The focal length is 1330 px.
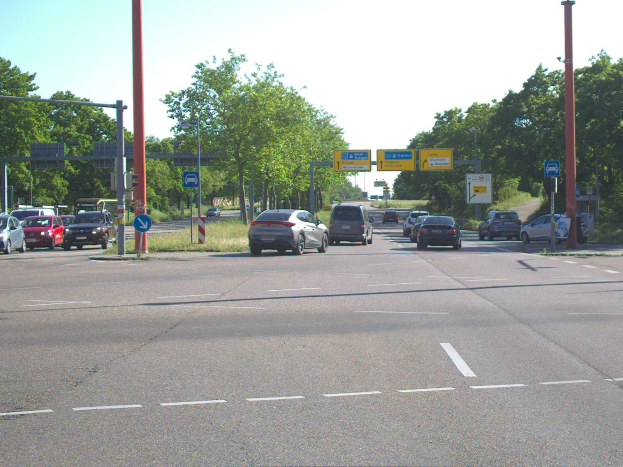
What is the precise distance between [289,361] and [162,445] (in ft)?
16.0

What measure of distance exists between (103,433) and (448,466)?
2.63m

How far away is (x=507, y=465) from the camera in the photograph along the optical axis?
8.33m

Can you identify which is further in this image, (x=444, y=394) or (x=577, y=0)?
(x=577, y=0)

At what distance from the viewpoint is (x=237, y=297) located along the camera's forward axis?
23.4 m

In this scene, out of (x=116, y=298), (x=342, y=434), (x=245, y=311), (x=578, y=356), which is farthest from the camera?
(x=116, y=298)

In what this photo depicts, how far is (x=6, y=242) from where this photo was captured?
5060 centimetres

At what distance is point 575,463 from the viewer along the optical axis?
27.8 feet

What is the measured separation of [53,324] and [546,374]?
7.91 meters

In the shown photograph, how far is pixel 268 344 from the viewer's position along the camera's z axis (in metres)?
15.5

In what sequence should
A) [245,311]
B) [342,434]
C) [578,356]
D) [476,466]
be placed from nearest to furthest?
[476,466], [342,434], [578,356], [245,311]

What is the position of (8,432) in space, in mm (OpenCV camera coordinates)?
(-2164, 1413, 9567)

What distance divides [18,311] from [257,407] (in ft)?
33.3

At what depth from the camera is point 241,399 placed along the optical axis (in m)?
11.2

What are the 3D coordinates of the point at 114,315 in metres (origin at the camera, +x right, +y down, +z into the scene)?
(-2.89, 1.19, 19.66)

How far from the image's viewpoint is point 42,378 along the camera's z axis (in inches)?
492

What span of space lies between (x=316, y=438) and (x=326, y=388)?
8.49 ft

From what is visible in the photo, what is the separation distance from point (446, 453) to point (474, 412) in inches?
72.8

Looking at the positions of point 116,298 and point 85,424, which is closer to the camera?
point 85,424

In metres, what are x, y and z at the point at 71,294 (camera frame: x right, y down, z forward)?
(-4.40, 1.11, 24.51)

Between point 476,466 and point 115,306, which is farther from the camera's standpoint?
point 115,306

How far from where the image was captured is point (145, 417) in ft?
33.9

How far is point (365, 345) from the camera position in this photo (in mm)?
15425
